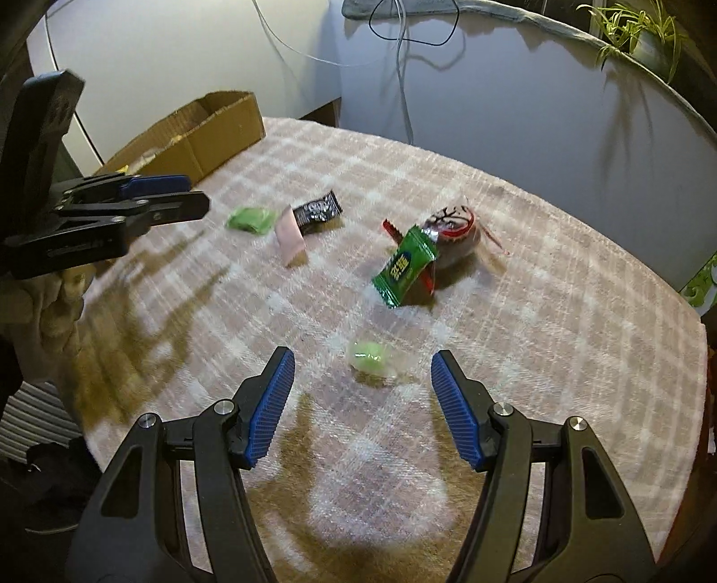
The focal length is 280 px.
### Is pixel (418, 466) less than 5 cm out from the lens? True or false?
False.

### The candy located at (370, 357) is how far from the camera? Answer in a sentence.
It's about 14.7 cm away.

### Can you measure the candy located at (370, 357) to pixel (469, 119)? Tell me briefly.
Just about 59.9 cm.

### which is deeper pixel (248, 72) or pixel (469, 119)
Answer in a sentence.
Pixel (469, 119) is more distant.

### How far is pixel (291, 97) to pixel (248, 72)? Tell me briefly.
About 14.5 cm.

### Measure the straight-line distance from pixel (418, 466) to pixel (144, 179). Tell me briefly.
Estimated: 25.4 cm.

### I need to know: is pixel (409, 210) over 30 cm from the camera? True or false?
False.

